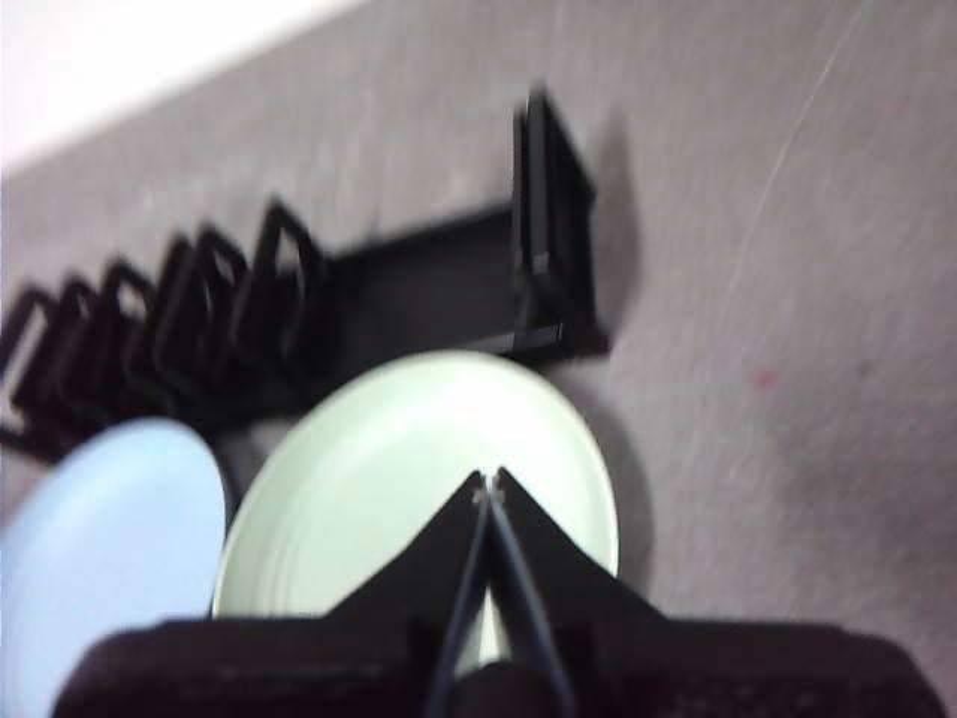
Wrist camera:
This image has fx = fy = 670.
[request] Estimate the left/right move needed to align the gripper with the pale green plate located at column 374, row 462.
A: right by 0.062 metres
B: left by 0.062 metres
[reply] B
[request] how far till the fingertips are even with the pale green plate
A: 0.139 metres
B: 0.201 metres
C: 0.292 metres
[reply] B
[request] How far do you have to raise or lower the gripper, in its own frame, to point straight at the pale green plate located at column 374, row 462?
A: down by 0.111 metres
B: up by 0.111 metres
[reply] A
